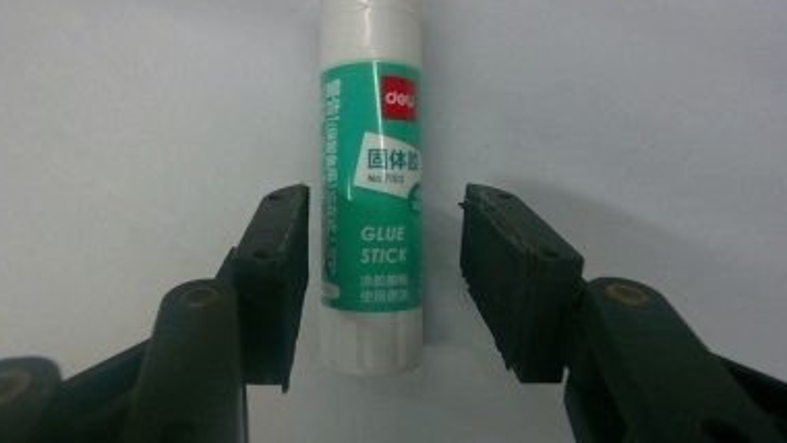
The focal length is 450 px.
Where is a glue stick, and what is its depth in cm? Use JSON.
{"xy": [371, 21], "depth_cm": 10.2}
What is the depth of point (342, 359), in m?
0.103
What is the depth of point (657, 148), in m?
0.114
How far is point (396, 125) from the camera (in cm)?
10.2
